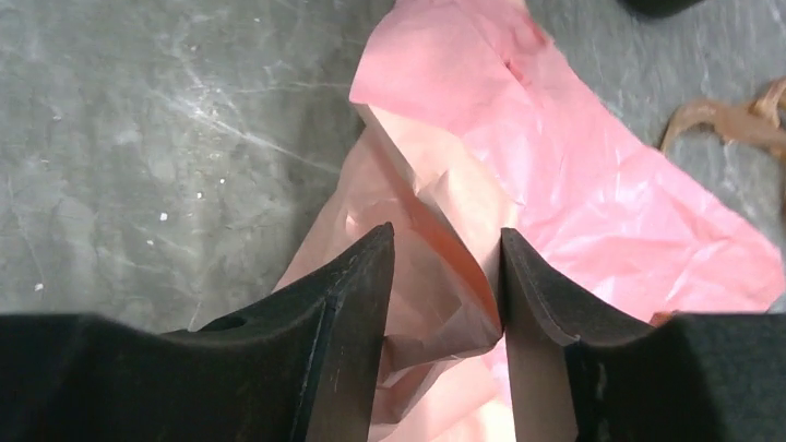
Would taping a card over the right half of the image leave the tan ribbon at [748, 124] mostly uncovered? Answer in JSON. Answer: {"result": "no"}
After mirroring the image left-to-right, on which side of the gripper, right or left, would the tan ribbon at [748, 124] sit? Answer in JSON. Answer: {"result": "left"}
